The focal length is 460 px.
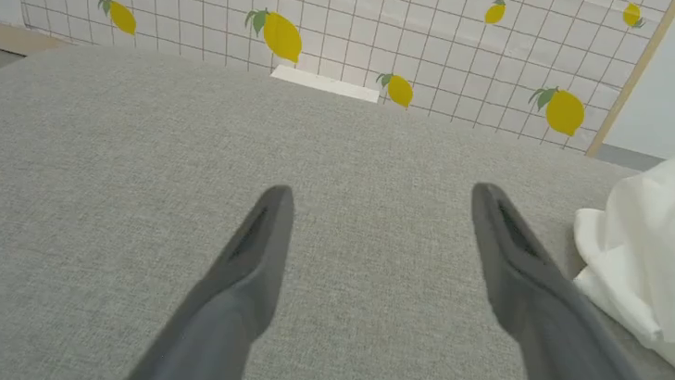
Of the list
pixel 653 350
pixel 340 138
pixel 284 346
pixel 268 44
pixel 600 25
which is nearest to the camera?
pixel 284 346

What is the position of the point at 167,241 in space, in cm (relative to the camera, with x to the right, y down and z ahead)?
(-8.5, 2.6, 23.6)

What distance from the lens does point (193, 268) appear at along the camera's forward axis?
0.736 ft

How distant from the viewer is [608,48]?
755 mm

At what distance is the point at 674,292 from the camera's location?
211mm

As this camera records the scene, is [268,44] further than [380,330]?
Yes

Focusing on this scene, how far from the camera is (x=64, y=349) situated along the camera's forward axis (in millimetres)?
186

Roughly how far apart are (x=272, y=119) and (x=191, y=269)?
0.156 meters

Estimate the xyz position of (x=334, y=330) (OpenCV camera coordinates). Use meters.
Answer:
(-0.001, 0.063, 0.209)

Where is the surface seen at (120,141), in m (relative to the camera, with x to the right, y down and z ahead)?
(-0.138, -0.032, 0.298)

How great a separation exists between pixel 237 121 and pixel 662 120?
1.055m

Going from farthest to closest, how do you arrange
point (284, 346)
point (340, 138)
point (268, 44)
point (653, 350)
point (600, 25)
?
1. point (268, 44)
2. point (600, 25)
3. point (340, 138)
4. point (653, 350)
5. point (284, 346)

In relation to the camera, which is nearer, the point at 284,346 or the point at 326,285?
the point at 284,346

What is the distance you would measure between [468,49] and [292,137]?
590mm

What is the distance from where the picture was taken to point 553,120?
2.801 feet

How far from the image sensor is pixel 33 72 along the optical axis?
14.24 inches

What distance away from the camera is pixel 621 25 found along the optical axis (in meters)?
0.729

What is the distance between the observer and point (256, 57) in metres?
0.897

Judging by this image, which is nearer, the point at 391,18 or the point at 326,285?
the point at 326,285

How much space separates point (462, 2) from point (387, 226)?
2.067 feet

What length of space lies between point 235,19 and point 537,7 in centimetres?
54.5

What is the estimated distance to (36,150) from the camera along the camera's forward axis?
0.920 feet

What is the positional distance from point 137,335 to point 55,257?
0.062 metres
